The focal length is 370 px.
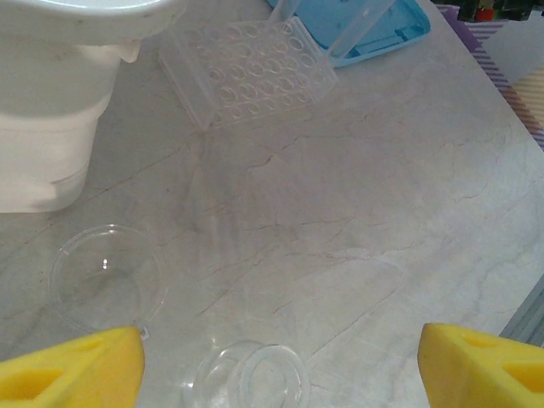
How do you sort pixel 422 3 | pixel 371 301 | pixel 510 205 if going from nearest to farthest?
pixel 371 301
pixel 510 205
pixel 422 3

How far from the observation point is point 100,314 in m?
0.208

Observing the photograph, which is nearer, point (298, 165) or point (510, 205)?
point (298, 165)

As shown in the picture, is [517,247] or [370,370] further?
[517,247]

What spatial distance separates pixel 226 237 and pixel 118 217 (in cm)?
7.1

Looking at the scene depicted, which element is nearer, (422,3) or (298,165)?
(298,165)

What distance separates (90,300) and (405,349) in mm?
227

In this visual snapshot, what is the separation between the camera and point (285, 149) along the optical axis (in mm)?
318

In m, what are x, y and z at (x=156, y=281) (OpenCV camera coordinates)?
(-0.070, 0.047, 0.228)

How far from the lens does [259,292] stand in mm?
254

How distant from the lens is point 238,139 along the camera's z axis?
0.984 feet

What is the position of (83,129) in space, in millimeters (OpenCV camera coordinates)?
(-73, -29, 146)

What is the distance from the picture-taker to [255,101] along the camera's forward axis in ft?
1.038

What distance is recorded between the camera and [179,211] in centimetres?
25.3

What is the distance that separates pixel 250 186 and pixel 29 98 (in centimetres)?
18.3

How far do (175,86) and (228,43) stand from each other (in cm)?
6.8

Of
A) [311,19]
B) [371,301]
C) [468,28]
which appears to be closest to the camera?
[371,301]

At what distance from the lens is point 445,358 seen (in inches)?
3.12

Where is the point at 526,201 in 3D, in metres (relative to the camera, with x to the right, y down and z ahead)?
(0.318, -0.004, 0.456)

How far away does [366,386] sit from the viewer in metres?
0.259

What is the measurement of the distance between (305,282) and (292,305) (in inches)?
0.82

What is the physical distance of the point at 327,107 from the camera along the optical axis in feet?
1.193

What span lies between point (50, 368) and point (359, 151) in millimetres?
324
